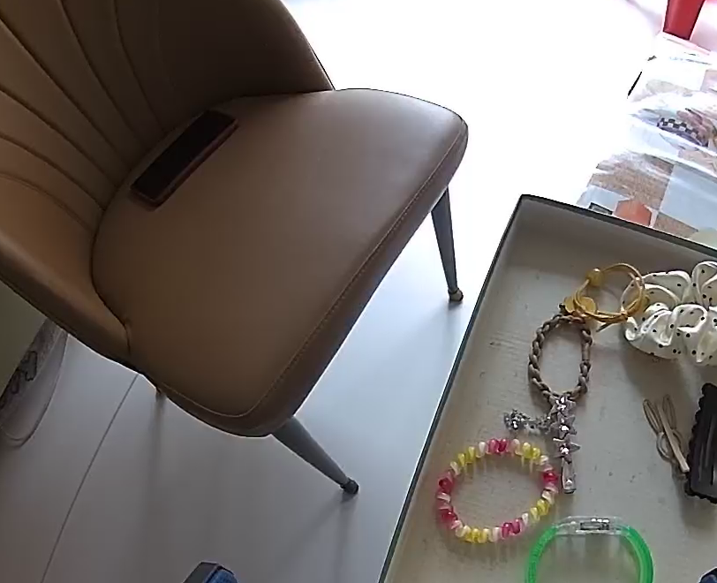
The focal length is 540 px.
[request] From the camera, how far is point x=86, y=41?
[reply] 65.1cm
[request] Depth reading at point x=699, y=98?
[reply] 46.0cm
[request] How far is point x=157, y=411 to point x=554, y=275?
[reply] 91.2cm
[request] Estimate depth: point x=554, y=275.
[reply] 37.8cm
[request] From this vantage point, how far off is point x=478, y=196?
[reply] 118.1cm
